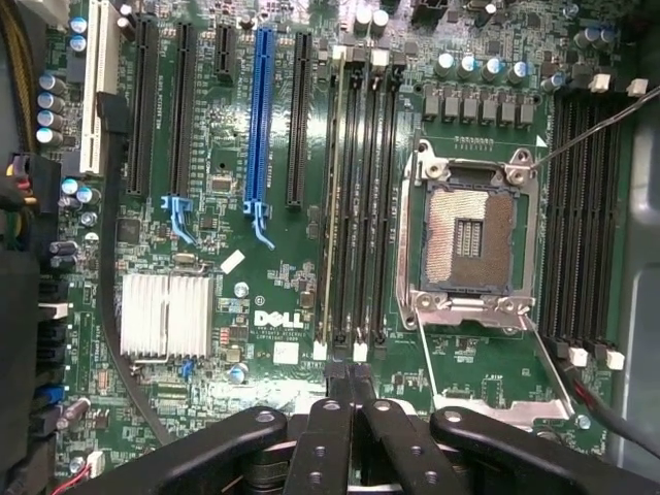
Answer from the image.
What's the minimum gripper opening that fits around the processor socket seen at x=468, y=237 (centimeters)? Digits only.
4.8
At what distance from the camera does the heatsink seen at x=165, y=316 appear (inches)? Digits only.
8.2
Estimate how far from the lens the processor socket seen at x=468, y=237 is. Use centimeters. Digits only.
22.1
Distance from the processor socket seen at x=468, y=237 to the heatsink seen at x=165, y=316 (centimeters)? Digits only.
16.6
